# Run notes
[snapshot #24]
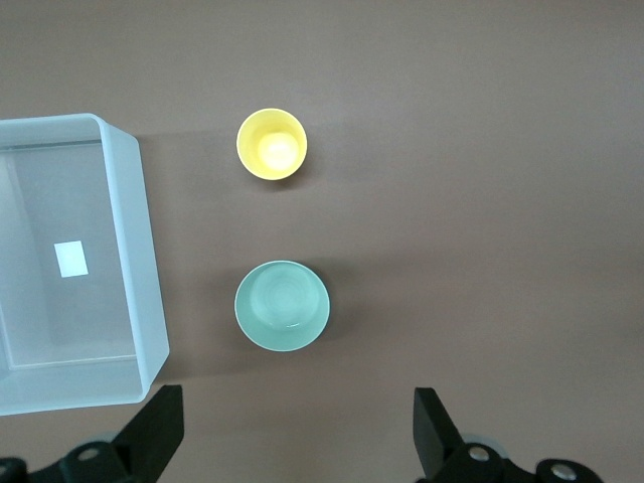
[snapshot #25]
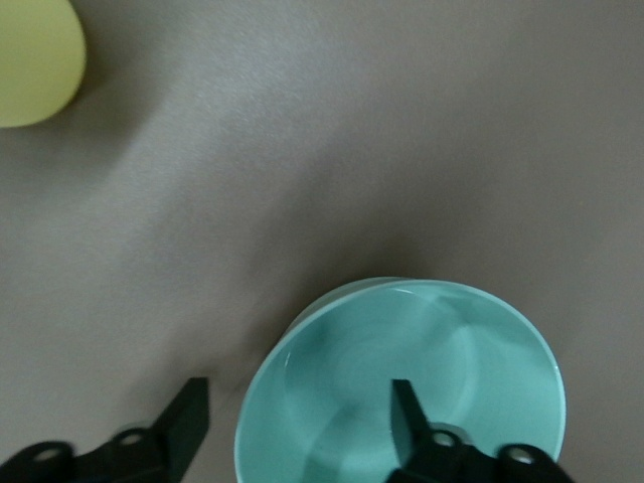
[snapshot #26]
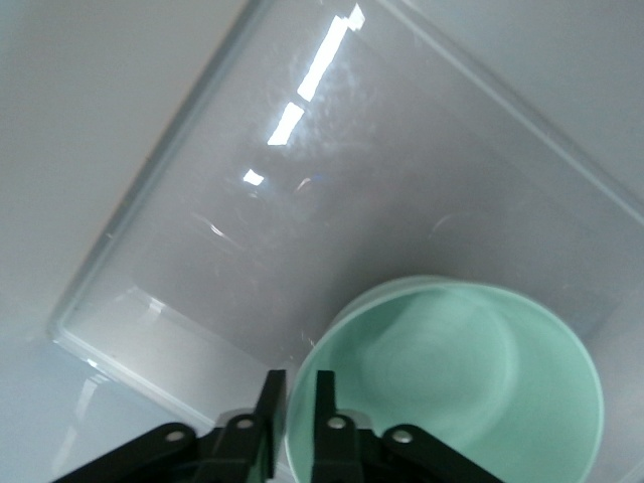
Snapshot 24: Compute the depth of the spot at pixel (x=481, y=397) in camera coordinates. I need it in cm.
57.3
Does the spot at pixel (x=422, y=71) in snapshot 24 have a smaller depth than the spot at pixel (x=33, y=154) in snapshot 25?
no
